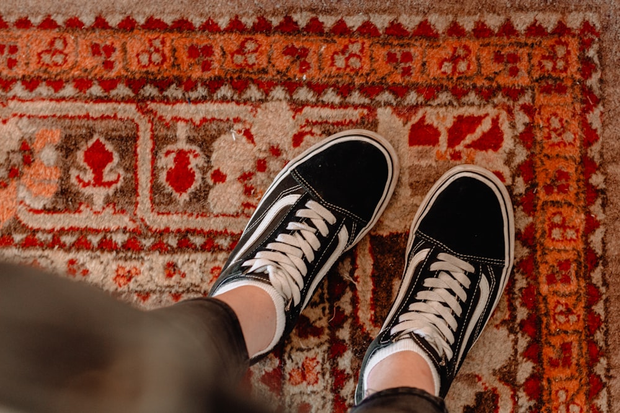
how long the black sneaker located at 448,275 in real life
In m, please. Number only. 0.261
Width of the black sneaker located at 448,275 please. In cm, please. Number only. 10.1
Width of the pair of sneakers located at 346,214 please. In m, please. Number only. 0.259
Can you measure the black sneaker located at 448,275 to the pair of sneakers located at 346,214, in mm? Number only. 118
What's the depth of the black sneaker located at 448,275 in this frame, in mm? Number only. 556
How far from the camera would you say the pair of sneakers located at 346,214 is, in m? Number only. 0.560
